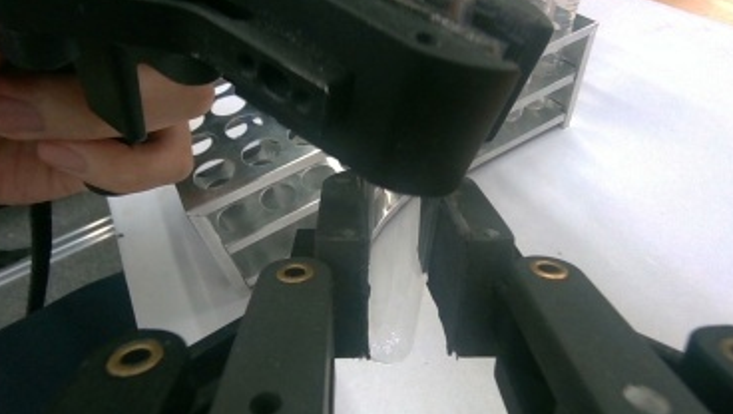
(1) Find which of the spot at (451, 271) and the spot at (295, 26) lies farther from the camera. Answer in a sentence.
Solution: Of the spot at (451, 271) and the spot at (295, 26), the more remote from the camera is the spot at (451, 271).
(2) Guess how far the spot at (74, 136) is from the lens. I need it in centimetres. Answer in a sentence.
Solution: Looking through the camera, the spot at (74, 136) is about 11.8 centimetres away.
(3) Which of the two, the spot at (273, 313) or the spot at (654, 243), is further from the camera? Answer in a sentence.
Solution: Depth comparison of the spot at (273, 313) and the spot at (654, 243): the farther is the spot at (654, 243).
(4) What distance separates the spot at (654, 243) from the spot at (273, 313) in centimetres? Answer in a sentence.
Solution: distance from the spot at (654, 243) to the spot at (273, 313) is roughly 23.5 centimetres
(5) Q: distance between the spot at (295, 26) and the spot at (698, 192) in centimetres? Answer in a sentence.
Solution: The distance from the spot at (295, 26) to the spot at (698, 192) is 27.5 centimetres.
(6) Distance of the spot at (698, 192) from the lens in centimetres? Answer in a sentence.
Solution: The scene depth at the spot at (698, 192) is 24.9 centimetres.
